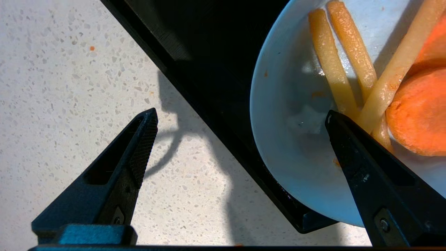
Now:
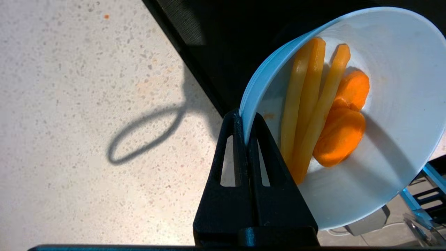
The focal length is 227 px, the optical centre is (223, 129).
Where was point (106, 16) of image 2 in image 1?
[92, 48]
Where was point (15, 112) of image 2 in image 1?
[17, 155]
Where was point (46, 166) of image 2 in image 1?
hidden
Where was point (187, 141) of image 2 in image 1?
[200, 180]
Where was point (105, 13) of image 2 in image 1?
[90, 44]
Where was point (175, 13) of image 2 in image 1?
[167, 37]
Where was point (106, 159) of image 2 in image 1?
hidden
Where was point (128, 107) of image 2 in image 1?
hidden
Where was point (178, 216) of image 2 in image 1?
out of view
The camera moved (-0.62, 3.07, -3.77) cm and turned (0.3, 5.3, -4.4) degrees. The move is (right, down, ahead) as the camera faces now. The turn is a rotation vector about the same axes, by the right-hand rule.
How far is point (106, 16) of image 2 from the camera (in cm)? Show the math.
In image 1: (92, 48)
Lens distortion: small
Without the rotation = (92, 48) rotated by (-0.3, -5.3, 4.4) degrees = (70, 33)
Shift in x = 70 − 106 = -36 px
Pixels from centre = 70 − 223 = -153 px
Depth = (focal length × move right − pixels from centre × move ahead) ÷ shift = (227 × (-0.62) − (-153) × (-3.77)) ÷ (-36) = (-140.74 − 576.81) ÷ (-36) = -717.55 ÷ (-36) = 19.9 cm
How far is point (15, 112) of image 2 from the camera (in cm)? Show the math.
In image 1: (17, 155)
Lens distortion: small
Without the rotation = (17, 155) rotated by (-0.3, -5.3, 4.4) degrees = (-27, 140)
Shift in x = -27 − 15 = -42 px
Pixels from centre = -27 − 223 = -250 px
Depth = (focal length × move right − pixels from centre × move ahead) ÷ shift = (227 × (-0.62) − (-250) × (-3.77)) ÷ (-42) = (-140.74 − 942.5) ÷ (-42) = -1083.24 ÷ (-42) = 25.8 cm
